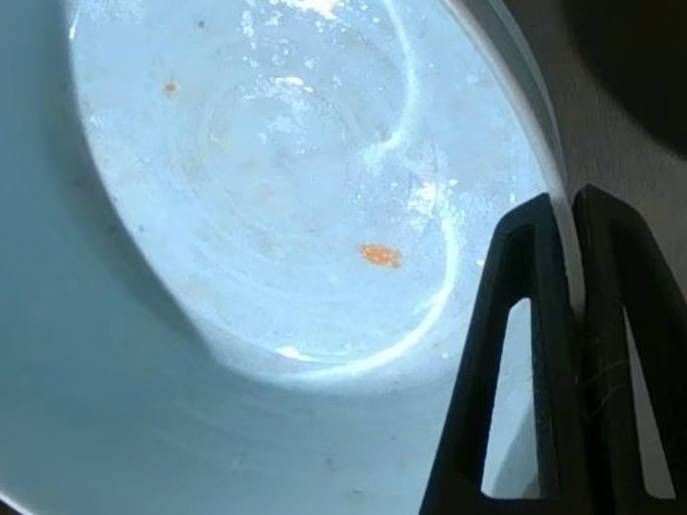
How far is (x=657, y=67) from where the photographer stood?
0.872ft

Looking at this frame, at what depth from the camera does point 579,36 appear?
280mm

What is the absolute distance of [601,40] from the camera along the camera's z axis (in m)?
0.276

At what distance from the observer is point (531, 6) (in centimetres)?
29.0
